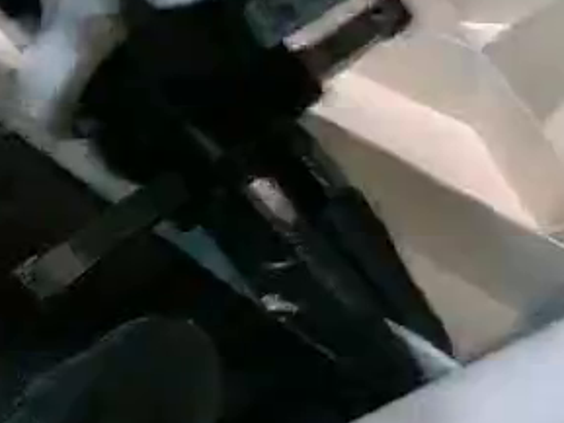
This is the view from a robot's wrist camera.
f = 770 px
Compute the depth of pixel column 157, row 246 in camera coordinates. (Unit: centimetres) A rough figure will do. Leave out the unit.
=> 27
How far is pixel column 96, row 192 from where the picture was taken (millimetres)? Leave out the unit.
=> 296
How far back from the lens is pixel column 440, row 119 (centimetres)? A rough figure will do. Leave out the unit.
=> 30
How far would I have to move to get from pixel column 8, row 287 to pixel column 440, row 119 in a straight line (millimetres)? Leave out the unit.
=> 165
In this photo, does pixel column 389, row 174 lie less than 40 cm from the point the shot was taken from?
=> yes
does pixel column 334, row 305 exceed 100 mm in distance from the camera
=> yes
